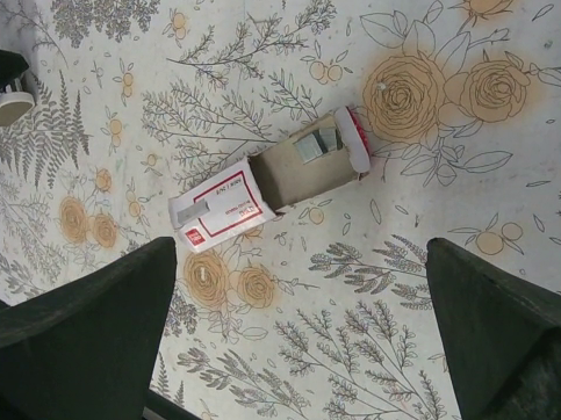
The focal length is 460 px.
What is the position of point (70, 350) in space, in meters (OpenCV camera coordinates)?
(-0.038, 0.026, 0.085)

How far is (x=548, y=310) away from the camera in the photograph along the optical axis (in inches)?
3.28

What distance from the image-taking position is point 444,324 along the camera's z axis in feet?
0.43

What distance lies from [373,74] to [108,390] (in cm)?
17.6

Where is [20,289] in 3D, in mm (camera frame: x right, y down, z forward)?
(-250, 76, 450)

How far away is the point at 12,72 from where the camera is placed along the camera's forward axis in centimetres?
36.3

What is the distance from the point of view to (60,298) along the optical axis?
0.310 ft

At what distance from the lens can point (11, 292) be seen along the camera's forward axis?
46.2cm

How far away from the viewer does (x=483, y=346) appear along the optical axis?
0.10 metres

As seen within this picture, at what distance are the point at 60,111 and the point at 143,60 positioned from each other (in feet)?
0.35

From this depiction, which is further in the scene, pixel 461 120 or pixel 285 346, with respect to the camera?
pixel 285 346

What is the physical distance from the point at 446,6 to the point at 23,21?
34.3 centimetres

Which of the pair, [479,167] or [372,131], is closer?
[479,167]

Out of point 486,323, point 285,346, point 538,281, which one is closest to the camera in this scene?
point 486,323

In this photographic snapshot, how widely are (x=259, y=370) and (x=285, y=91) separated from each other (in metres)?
0.17

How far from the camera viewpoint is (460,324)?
0.380ft

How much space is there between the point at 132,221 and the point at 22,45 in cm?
18.6

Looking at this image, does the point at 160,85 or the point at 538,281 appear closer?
the point at 538,281

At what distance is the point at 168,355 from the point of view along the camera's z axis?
33.9cm

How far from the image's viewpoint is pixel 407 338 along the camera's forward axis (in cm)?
23.0

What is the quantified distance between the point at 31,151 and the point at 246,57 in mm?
245

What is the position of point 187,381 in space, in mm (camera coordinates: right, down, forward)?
(-66, 122, 332)

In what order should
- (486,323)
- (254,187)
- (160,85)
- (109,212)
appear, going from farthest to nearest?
(109,212) > (160,85) > (254,187) > (486,323)
